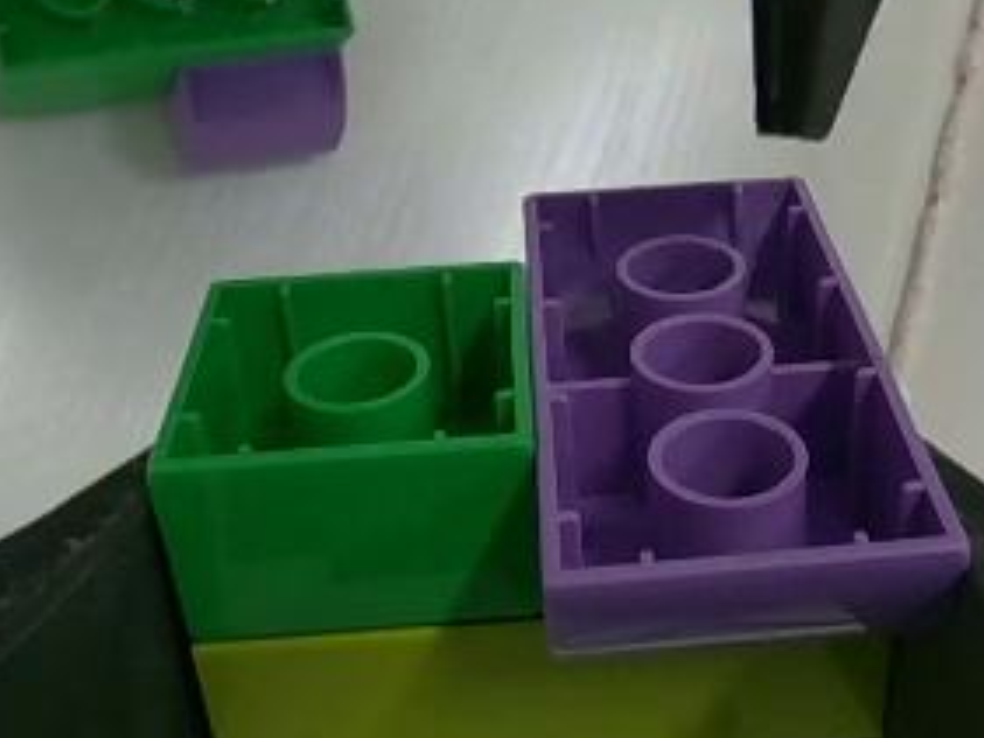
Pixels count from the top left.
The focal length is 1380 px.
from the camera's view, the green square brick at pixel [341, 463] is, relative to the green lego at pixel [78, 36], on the right.
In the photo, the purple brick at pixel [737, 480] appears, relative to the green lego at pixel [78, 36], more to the right.
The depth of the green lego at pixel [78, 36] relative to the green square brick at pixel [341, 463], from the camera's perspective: farther.
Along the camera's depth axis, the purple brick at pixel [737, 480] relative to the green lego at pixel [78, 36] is closer.
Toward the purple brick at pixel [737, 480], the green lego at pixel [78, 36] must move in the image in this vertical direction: down.
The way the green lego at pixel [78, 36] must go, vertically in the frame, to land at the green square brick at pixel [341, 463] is down.
